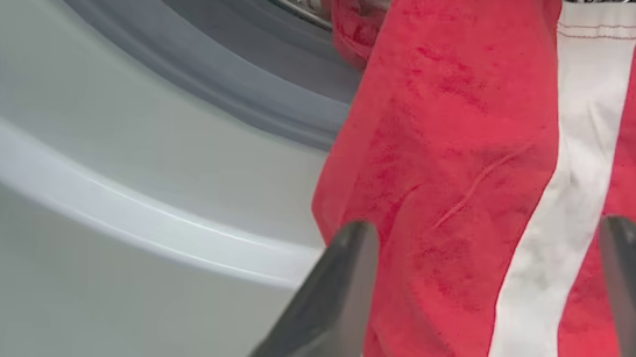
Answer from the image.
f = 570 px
[INFO] depth at point (x=366, y=122): 22.0cm
[INFO] measured depth of point (x=502, y=313): 21.8cm
[INFO] point (x=536, y=356) distance from viewpoint: 21.6cm
[INFO] depth reading for point (x=599, y=59): 21.5cm
